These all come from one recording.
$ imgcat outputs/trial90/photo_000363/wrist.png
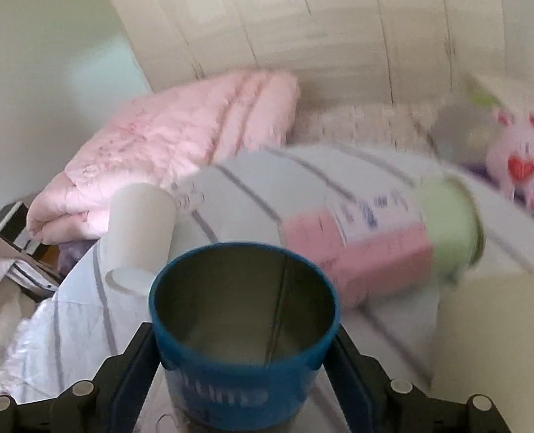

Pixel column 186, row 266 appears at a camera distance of 11.3cm.
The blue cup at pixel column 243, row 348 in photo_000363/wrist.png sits 12.9cm from the camera.
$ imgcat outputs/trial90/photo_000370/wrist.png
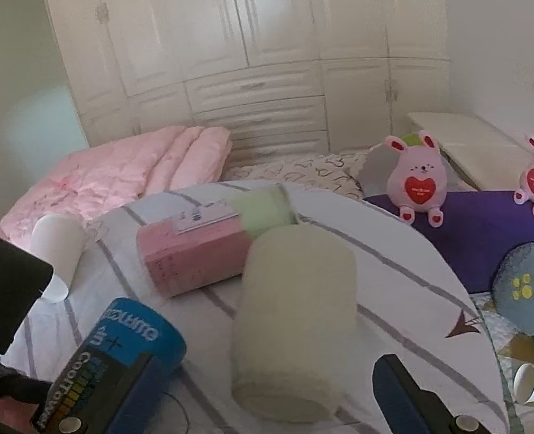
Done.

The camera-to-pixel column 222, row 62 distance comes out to 173.1cm.
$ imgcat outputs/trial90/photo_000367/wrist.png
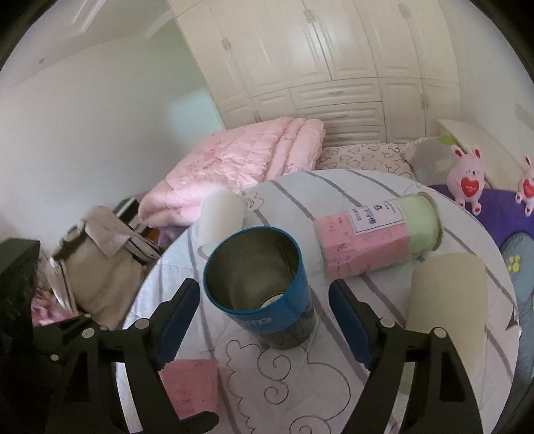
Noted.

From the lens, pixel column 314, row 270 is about 22.5cm away.
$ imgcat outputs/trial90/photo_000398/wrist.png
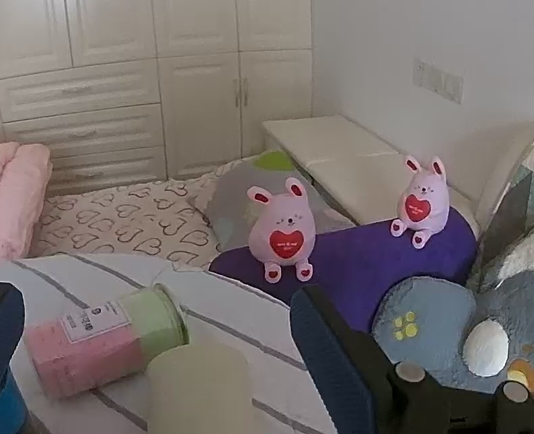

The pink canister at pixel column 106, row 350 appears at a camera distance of 29.8cm.
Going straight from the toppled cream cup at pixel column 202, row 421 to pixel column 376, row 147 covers 138.9cm.
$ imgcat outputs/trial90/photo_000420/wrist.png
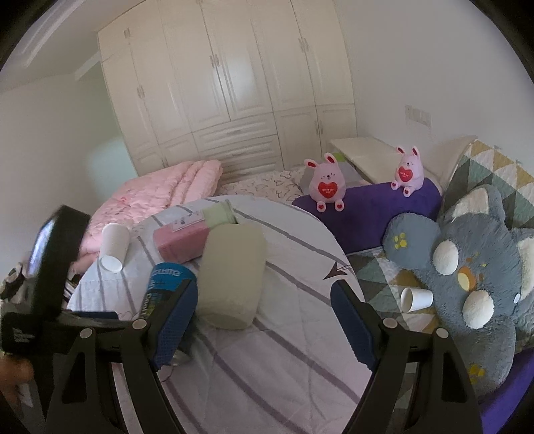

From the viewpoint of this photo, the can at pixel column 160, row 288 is 19.7cm away.
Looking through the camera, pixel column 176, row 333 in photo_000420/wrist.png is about 8.1cm away.
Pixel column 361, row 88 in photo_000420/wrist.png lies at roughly 129.6cm from the camera.
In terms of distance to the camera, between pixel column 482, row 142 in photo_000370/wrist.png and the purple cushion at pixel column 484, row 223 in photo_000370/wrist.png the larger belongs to pixel column 482, row 142 in photo_000370/wrist.png.
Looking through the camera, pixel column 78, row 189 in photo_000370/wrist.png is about 107.7cm away.
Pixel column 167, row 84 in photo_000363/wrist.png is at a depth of 189.7cm.
